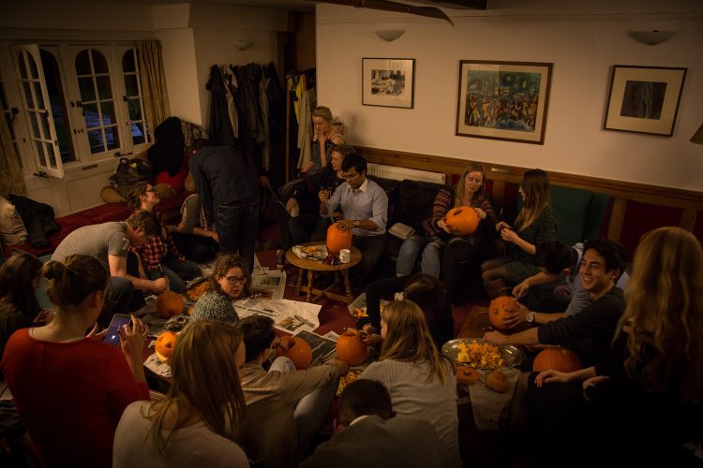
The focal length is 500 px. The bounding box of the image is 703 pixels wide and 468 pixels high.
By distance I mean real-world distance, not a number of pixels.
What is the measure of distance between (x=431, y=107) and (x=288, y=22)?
2803 mm

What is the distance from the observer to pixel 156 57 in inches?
248

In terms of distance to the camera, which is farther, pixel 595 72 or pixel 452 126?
pixel 452 126

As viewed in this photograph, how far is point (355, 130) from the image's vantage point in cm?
612

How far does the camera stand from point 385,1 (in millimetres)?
3859

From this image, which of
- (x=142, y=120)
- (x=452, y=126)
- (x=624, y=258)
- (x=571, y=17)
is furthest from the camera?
(x=142, y=120)

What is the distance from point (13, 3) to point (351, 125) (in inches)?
143

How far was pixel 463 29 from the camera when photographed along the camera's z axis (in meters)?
5.07

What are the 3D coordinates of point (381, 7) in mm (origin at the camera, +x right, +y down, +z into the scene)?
(222, -1712, 3740)

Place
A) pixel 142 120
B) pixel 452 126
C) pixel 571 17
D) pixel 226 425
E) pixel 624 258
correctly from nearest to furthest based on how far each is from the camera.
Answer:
pixel 226 425 < pixel 624 258 < pixel 571 17 < pixel 452 126 < pixel 142 120

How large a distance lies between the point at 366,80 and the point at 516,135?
187 centimetres

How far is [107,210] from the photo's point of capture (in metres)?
5.59

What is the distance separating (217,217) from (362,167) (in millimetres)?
1395

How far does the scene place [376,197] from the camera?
472 centimetres

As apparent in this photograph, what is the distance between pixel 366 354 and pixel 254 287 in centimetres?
171

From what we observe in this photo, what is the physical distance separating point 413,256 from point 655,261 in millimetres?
2575

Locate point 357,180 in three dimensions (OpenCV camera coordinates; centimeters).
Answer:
(6, -50, 464)

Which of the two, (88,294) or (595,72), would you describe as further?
(595,72)

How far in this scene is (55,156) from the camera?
16.5ft

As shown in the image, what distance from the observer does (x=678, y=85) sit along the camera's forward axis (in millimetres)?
4199

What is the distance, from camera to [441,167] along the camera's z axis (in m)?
5.59

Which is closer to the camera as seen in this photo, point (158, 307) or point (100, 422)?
point (100, 422)

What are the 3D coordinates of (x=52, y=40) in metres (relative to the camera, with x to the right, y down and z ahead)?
(-3.18, -2.05, 5.27)
